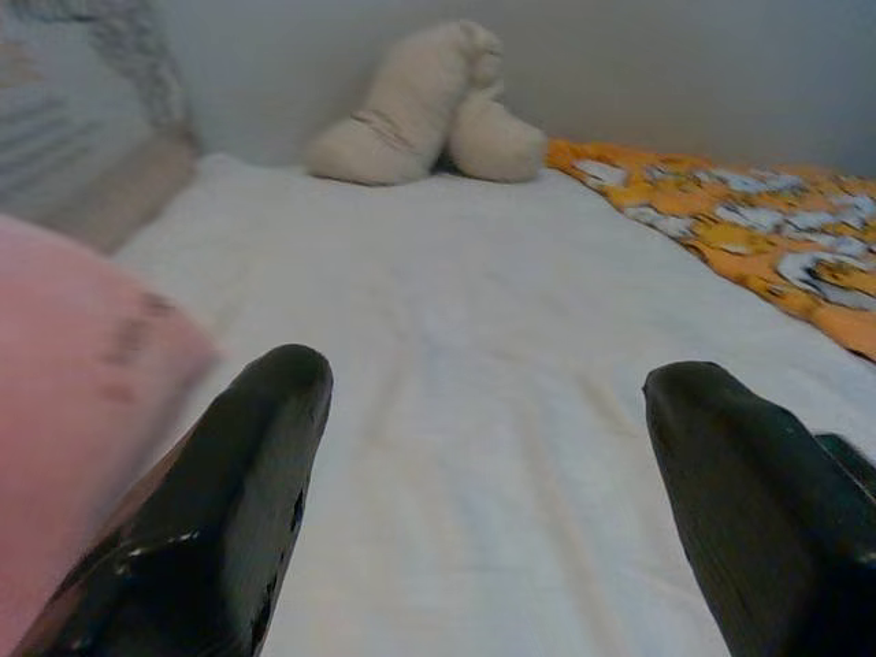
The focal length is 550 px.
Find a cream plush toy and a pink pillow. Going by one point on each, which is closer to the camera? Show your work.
Cream plush toy: at (418, 110), depth: about 101.8 cm
Pink pillow: at (69, 398), depth: about 27.2 cm
Compare the depths: 27.2 < 101.8
Closer: pink pillow
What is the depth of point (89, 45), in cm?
75.7
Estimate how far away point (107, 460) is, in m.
0.293
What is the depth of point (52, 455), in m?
0.252
